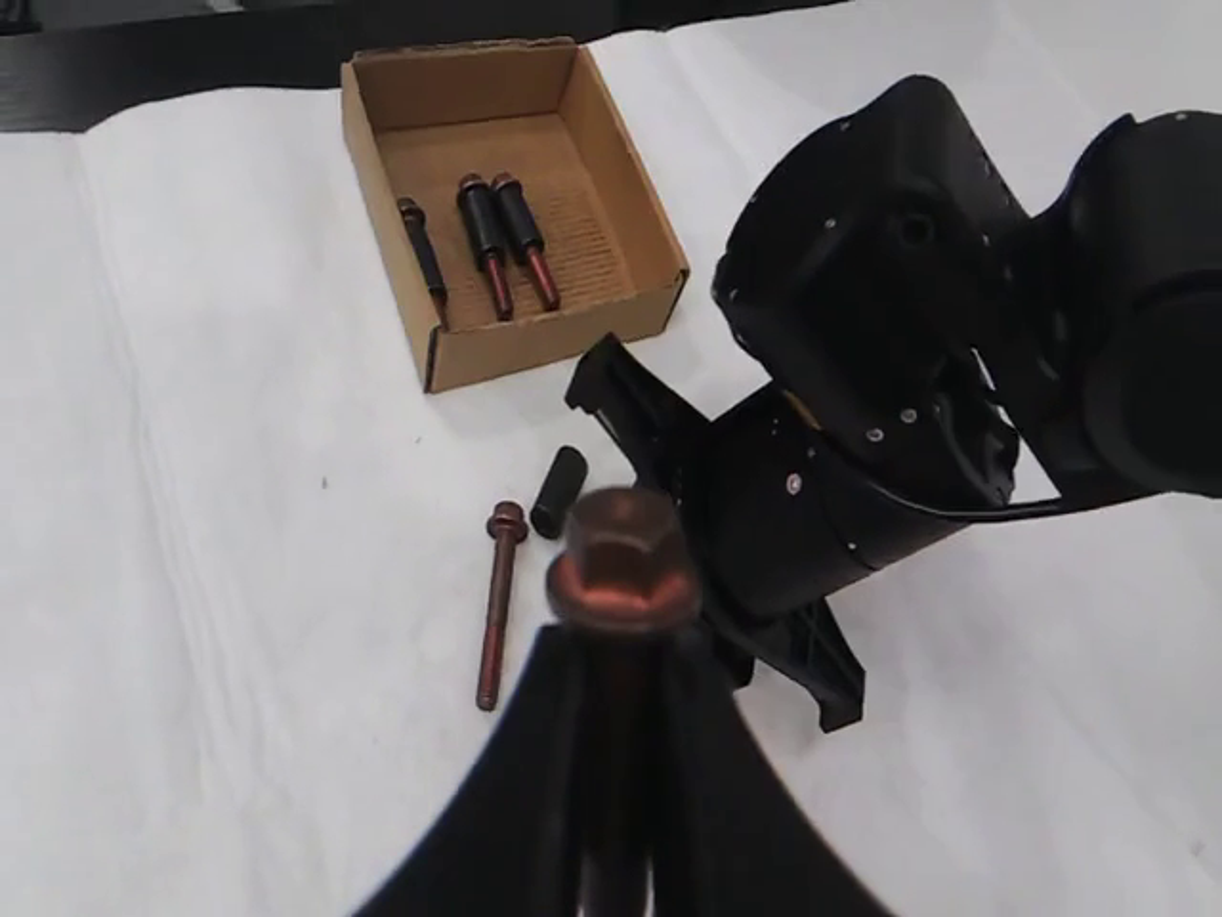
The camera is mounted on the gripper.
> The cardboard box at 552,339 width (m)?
0.133 m
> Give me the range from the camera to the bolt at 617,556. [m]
0.100 m
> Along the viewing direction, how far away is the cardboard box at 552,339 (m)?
0.408 m
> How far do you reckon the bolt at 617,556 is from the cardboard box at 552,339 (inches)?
12.3 in
